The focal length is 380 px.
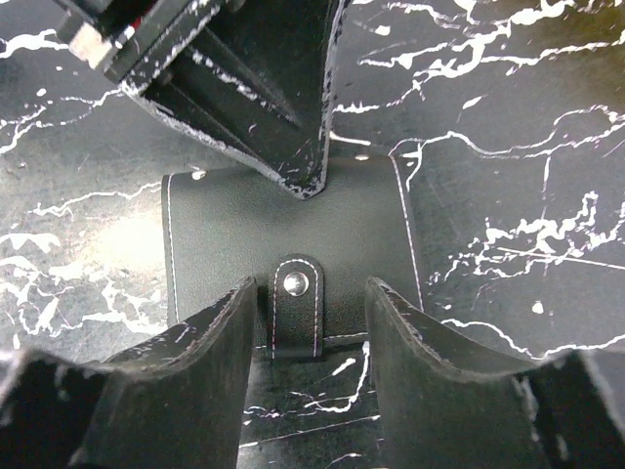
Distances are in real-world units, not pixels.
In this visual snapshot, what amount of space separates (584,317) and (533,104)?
104 mm

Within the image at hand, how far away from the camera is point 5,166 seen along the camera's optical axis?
0.180 m

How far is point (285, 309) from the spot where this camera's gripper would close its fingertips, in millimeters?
14

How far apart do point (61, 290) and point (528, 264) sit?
0.209 meters

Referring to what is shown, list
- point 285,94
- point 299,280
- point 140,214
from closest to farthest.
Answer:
point 285,94
point 299,280
point 140,214

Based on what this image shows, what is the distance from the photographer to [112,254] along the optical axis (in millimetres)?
171

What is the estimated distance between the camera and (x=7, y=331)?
16.4 cm

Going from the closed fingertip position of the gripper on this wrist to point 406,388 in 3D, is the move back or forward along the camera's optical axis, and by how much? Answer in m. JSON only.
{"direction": "back", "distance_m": 0.065}

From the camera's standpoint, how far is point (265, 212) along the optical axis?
0.161m

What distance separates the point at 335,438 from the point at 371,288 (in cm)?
6.8

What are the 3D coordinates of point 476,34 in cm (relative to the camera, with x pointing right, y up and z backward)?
(8.3, 10.6, -19.7)

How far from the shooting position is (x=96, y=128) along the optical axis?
18.5cm

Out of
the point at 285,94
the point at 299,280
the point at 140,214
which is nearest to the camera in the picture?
the point at 285,94

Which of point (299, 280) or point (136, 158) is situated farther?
point (136, 158)

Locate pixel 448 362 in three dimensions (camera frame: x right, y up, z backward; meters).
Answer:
(0.024, -0.023, -0.070)

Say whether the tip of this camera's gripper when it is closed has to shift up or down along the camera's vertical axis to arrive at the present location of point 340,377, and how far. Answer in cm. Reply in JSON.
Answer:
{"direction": "down", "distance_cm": 3.9}

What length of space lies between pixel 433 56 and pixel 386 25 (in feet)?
0.097

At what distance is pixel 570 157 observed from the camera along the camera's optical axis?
18.2 centimetres

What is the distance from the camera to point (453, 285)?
168mm

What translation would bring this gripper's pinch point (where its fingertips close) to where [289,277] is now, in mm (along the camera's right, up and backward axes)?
(-9, 4, -4)

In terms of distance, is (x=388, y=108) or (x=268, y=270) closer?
(x=268, y=270)

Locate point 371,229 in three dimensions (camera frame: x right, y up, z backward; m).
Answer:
(0.023, 0.004, -0.162)

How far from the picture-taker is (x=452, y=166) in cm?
18.1

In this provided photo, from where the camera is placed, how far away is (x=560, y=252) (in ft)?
0.564

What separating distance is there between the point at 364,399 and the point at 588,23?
221 millimetres

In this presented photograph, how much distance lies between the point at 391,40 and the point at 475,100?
53mm

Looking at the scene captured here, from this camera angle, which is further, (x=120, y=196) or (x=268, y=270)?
(x=120, y=196)
